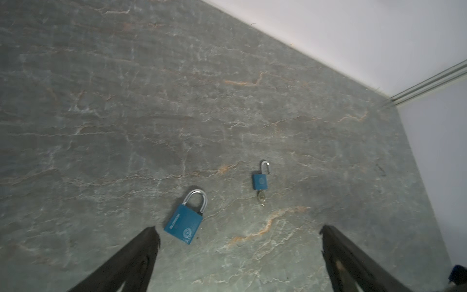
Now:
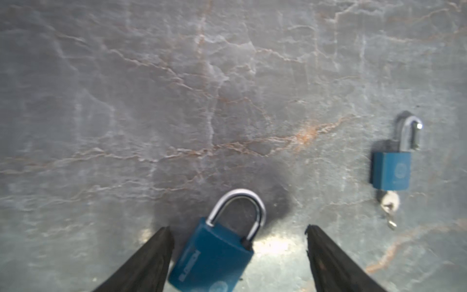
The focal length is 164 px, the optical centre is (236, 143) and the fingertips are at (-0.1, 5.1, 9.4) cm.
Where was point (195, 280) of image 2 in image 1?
[177, 227]
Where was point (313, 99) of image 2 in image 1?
[225, 155]
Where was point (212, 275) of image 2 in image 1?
[184, 225]
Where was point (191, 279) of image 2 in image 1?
[175, 227]
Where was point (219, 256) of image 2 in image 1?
[188, 216]
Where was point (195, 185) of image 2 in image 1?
[177, 190]
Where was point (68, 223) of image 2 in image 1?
[117, 208]
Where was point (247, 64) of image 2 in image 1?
[199, 143]
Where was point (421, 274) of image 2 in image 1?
[287, 235]
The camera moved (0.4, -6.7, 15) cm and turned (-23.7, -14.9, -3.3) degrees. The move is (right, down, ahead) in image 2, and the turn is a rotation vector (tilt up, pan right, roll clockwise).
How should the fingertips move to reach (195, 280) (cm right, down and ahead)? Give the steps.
Match in image 1: (177, 227)
Lens distortion: small
Without the rotation = (177, 227) rotated by (23.7, 14.9, 3.3) degrees = (224, 149)
Disparity in y = 149 - 280 = -131 px
Pixels from centre = 149 - 143 = 6 px
Depth = (focal length * move down - pixels from centre * move ahead) / disparity = (164 * (-6.7) - 6 * 15) / (-131) = (-1098.8 - 90) / (-131) = -1188.8 / (-131) = 9.1 cm
Right of the camera ~ -2.3 cm
Down from the camera ~ 7.1 cm
From the fingertips = (right, down, depth) - fingertips = (-2.3, 7.1, 9.1) - (-0.1, 5.1, 9.4) = (-2.2, 2.0, -0.3) cm
Between the fingers? maybe
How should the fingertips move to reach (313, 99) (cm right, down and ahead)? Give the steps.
Match in image 1: (225, 155)
Lens distortion: small
Without the rotation = (225, 155) rotated by (23.7, 14.9, 3.3) degrees = (271, 85)
Disparity in x = 271 - 313 = -42 px
Pixels from centre = 271 - 236 = 35 px
Depth = (focal length * move right - pixels from centre * move ahead) / disparity = (164 * 0.4 - 35 * 15) / (-42) = (65.6 - 525) / (-42) = -459.4 / (-42) = 10.9 cm
Right of the camera = (x - centre x) * depth / focal length = (313 - 236) * 10.9 / 164 = 5.1 cm
Down from the camera = (y - centre y) * depth / focal length = (99 - 143) * 10.9 / 164 = -2.9 cm
From the fingertips = (right, down, depth) - fingertips = (5.1, -2.9, 10.9) - (-0.1, 5.1, 9.4) = (5.2, -8.0, 1.5) cm
Between the fingers? no
